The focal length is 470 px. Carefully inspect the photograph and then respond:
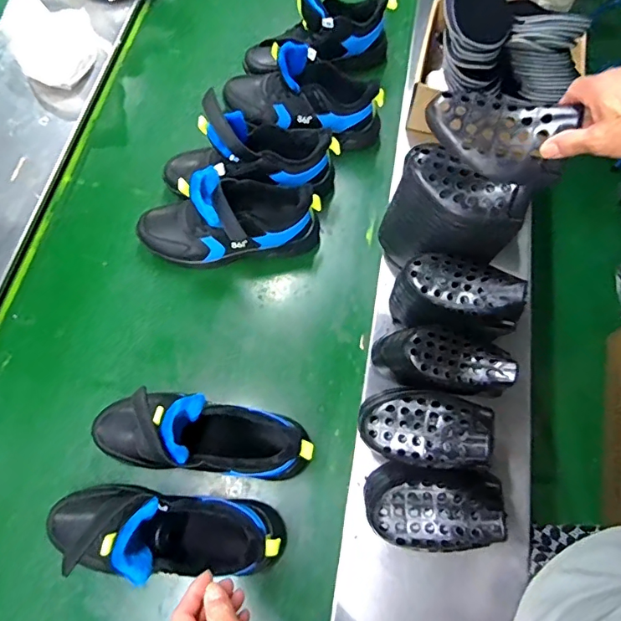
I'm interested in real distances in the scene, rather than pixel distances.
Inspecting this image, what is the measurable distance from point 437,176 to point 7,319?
673mm

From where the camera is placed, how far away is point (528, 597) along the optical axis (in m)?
0.534

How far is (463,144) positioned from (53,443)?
0.662 metres

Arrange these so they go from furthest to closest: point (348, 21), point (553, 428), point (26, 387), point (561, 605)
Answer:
point (553, 428), point (348, 21), point (26, 387), point (561, 605)

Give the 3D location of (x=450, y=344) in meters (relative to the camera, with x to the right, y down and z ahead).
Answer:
(0.166, 0.040, 0.555)

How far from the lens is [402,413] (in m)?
0.515

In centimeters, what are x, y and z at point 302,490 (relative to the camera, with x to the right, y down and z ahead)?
(-1.1, 25.1, 65.2)

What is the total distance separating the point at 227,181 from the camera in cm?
70.6

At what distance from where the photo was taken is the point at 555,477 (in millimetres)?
1319

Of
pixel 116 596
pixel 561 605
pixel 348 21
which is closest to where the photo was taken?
pixel 561 605

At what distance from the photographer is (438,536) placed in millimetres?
478

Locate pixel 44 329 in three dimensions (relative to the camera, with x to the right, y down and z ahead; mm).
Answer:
(-415, 29, 730)

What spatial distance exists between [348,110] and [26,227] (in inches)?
22.45

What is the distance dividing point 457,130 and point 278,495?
20.31 inches

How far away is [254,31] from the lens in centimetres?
100.6

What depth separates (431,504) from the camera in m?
0.494

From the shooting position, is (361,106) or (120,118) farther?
(120,118)

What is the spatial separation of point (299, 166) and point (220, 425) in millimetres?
420

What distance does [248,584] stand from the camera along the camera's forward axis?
24.20 inches

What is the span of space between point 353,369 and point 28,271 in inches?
21.47

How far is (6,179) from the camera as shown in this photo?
789 mm

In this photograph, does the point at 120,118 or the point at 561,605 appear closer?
the point at 561,605

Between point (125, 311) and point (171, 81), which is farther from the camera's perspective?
point (171, 81)
